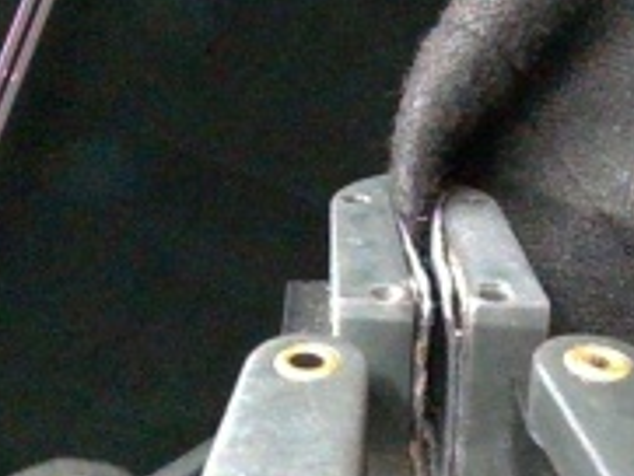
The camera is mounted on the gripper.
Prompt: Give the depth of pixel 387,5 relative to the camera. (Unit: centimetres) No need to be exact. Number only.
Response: 118

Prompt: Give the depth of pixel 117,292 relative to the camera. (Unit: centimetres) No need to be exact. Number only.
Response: 126

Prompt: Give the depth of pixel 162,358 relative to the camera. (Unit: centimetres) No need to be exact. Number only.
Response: 133

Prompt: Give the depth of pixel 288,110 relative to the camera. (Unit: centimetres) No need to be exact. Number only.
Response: 121

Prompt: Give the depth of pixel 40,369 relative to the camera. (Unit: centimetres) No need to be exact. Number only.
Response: 128

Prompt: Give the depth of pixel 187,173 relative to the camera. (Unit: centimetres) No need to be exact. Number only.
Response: 121

